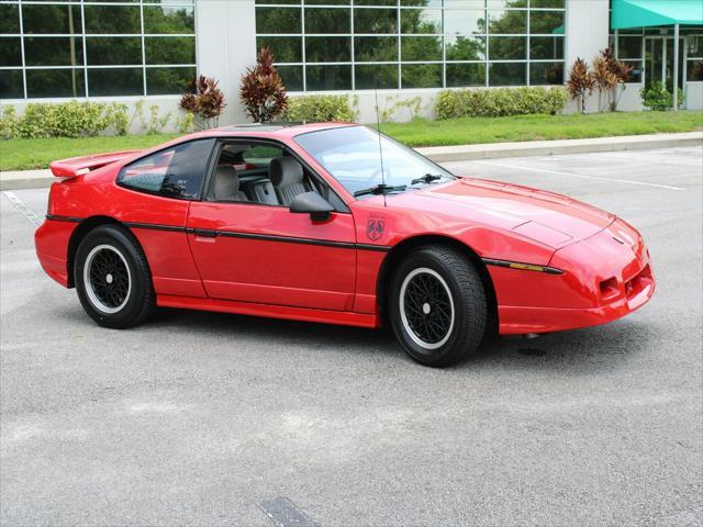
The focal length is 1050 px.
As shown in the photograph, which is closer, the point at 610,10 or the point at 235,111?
the point at 235,111

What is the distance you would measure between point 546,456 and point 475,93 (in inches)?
1072

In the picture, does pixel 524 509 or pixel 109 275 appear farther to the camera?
pixel 109 275

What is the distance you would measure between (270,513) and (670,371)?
2811 millimetres

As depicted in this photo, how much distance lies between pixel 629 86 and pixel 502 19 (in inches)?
220

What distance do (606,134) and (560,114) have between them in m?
8.46

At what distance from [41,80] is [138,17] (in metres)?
3.08

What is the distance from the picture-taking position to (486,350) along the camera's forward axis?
21.5 feet

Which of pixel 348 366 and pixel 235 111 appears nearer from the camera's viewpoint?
pixel 348 366

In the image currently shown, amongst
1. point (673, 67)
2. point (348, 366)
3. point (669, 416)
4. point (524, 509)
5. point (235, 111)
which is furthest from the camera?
point (673, 67)

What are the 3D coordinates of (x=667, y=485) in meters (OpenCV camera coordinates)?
(1.34, 0.95, 4.46)

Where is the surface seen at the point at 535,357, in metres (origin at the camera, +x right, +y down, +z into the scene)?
(1.12, 0.57, 6.40)

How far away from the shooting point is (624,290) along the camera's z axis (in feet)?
20.0

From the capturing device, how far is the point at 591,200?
535 inches

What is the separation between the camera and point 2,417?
221 inches

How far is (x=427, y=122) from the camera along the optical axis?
97.0ft

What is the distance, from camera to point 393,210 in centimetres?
637

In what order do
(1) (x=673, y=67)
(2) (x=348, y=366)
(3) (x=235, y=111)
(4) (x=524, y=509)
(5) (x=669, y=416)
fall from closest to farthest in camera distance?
1. (4) (x=524, y=509)
2. (5) (x=669, y=416)
3. (2) (x=348, y=366)
4. (3) (x=235, y=111)
5. (1) (x=673, y=67)

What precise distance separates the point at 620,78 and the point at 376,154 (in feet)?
92.0

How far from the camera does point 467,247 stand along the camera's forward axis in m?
6.18

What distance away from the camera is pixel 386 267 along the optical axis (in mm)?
6367

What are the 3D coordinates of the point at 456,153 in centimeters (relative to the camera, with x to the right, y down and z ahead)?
(207, -218, 2070)

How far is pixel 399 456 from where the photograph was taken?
4.86 metres
